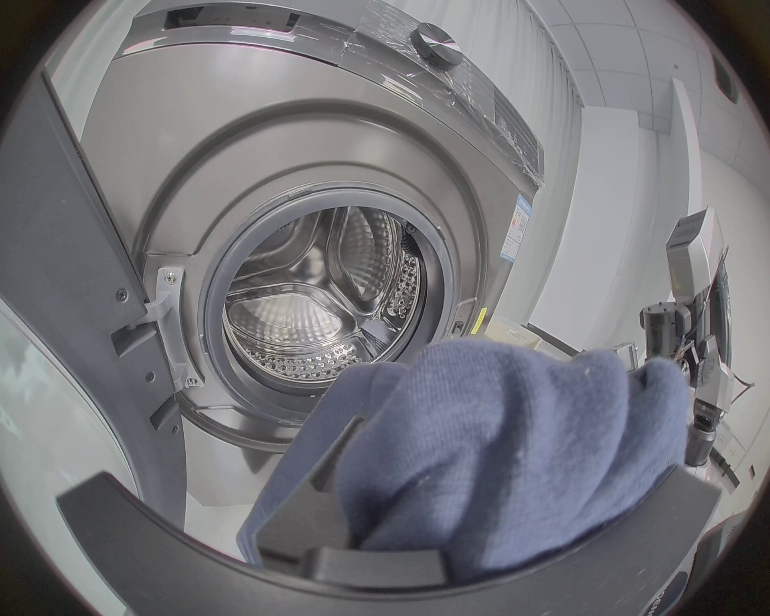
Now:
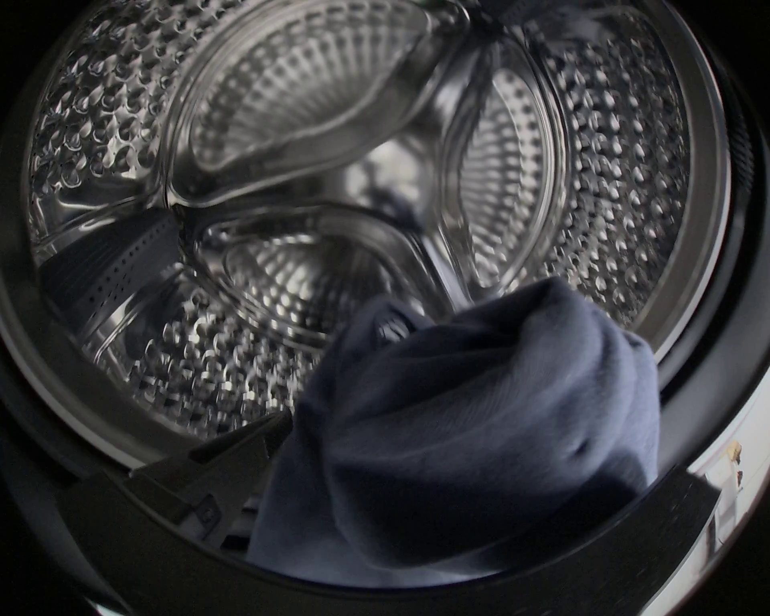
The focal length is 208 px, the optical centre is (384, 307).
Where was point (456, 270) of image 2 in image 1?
[349, 297]
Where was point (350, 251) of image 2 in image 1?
[296, 298]
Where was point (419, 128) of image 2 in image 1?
[317, 245]
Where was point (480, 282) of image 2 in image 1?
[365, 299]
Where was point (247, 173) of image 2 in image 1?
[244, 271]
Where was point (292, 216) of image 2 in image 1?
[268, 288]
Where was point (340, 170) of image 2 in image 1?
[287, 267]
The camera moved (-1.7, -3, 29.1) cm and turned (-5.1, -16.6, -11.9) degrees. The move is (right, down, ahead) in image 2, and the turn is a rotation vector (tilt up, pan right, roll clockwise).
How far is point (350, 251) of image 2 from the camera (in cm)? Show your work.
In image 1: (296, 298)
Lens distortion: small
With the camera's turn undone = (296, 298) rotated by (5.1, 16.6, 11.9) degrees = (365, 270)
Disparity in y = 270 − 251 = 19 px
Pixels from centre = 270 − 307 = -37 px
Depth = (focal length × move down − pixels from centre × move ahead) / disparity = (208 × (-3) − (-37) × 29.1) / 19 = (-624 − (-1076.7)) / 19 = 452.7 / 19 = 23.8 cm
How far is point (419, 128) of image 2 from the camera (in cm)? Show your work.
In image 1: (317, 245)
Lens distortion: too large to triangulate
Depth ≈ 15.1 cm
